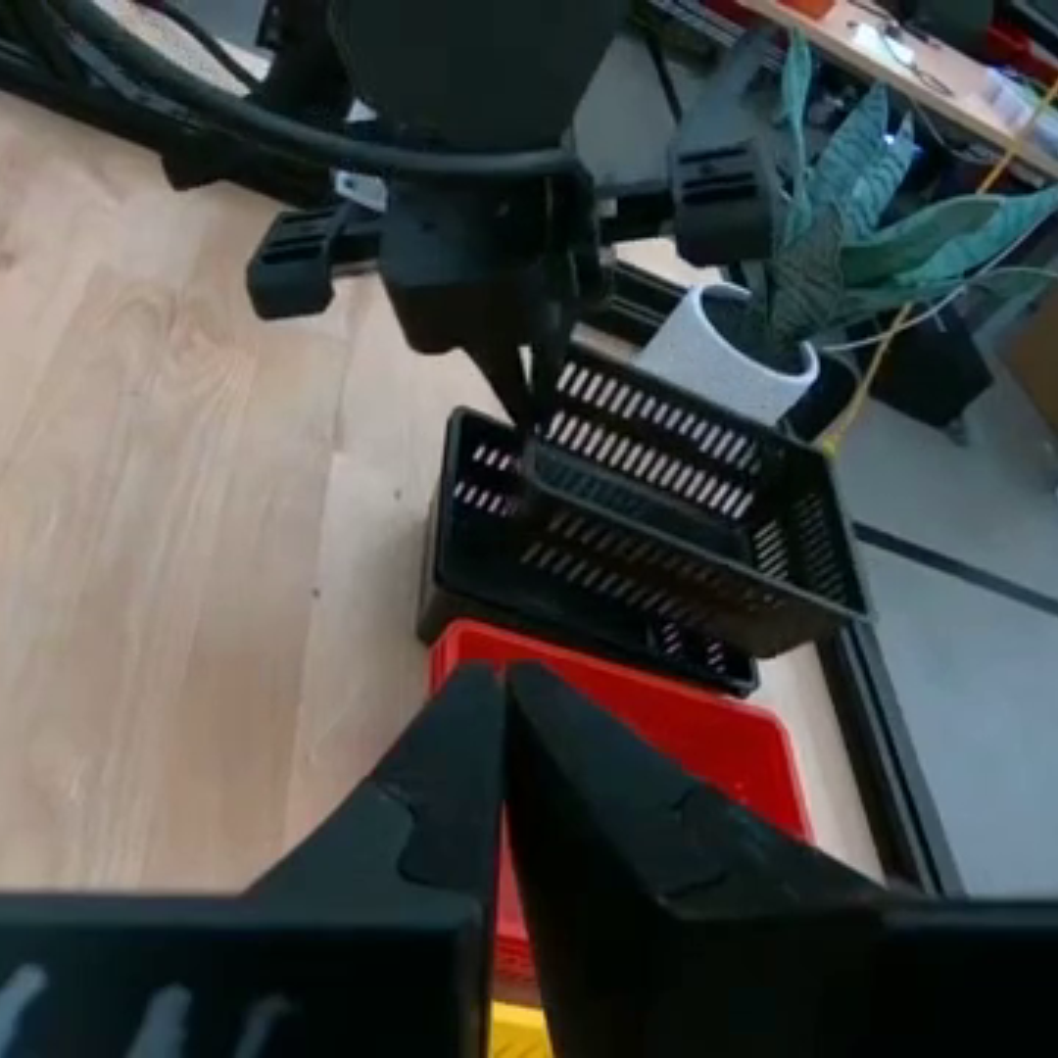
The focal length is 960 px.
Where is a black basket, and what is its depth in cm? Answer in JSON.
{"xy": [715, 504], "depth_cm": 47.5}
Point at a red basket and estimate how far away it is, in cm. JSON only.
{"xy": [724, 739], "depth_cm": 38.4}
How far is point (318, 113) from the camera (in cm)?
57.4
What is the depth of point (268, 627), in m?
0.399
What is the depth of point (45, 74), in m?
0.556
